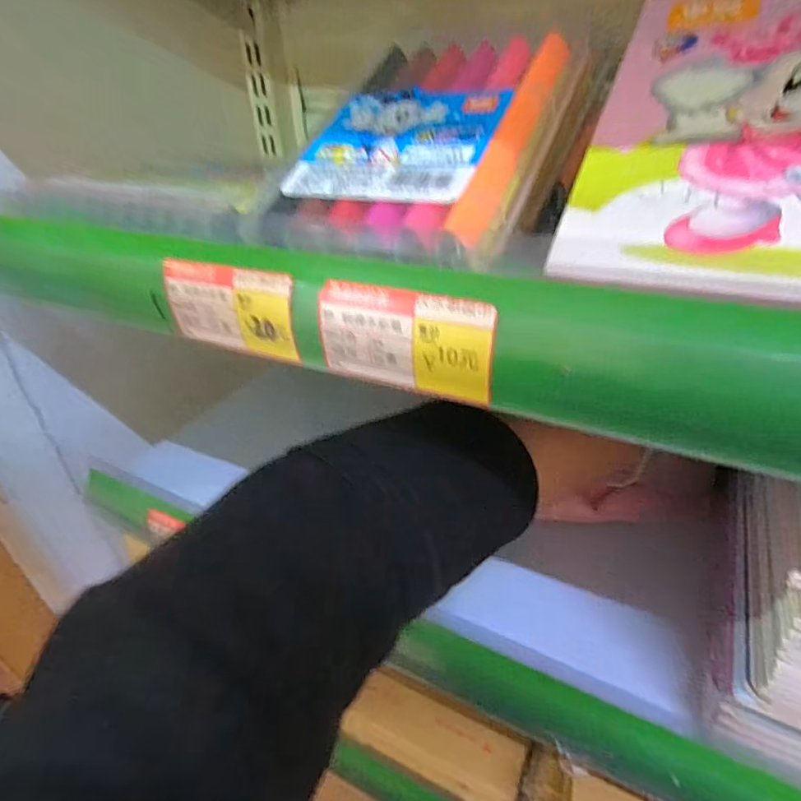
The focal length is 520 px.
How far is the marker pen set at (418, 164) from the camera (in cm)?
21.5
